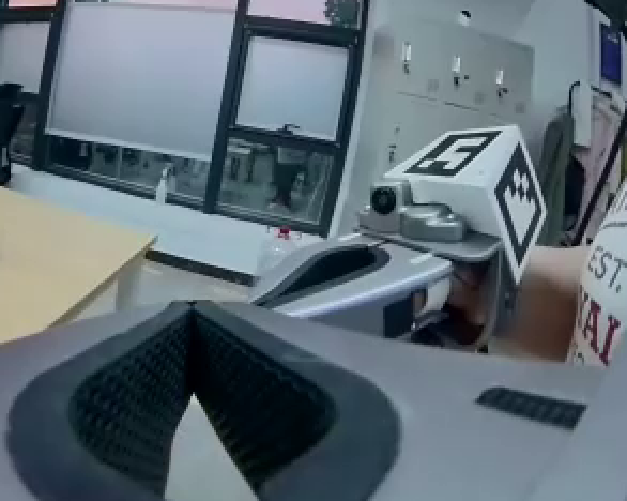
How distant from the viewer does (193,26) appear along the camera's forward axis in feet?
6.44

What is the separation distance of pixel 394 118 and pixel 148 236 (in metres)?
1.39

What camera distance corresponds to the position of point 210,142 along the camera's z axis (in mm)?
2304

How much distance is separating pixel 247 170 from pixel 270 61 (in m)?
0.87

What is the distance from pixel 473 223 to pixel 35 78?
333.8cm

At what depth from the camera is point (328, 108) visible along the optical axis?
2.34 metres

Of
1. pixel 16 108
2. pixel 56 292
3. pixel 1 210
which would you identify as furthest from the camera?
pixel 16 108

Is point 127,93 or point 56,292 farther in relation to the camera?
point 127,93

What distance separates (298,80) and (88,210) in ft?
6.39

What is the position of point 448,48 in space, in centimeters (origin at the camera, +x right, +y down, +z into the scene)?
(80.2, -100.3, 158.3)

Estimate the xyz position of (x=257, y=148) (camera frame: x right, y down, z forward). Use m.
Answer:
(-0.398, -0.764, 2.387)

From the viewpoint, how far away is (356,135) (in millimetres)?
2295

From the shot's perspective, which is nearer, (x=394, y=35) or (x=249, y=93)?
(x=394, y=35)

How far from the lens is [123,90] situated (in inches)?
80.78

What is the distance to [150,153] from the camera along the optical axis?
2.29 metres

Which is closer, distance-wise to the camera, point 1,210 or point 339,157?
point 1,210

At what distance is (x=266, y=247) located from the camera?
2.15 metres

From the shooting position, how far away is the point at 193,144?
229.2cm

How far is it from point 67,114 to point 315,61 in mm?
2183

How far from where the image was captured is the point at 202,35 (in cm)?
199.9

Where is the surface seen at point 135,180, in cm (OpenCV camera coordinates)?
(-144.5, -52.5, 236.7)

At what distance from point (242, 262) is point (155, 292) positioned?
2.270 feet

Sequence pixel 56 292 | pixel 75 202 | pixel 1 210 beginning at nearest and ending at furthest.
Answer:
pixel 56 292 < pixel 1 210 < pixel 75 202
